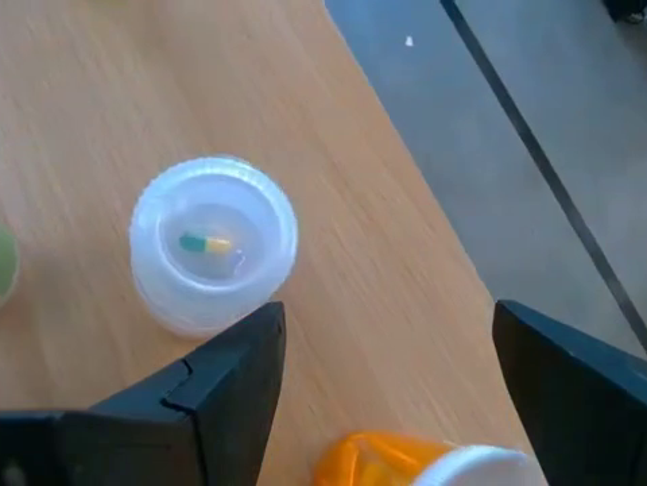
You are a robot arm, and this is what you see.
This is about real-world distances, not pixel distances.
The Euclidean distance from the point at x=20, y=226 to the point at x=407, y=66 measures 160.0 cm.
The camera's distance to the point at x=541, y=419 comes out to 8.2 cm.
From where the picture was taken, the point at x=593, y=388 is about 6.6 cm away.
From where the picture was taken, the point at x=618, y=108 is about 189.8 cm away.
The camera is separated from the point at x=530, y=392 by 8.6 cm.
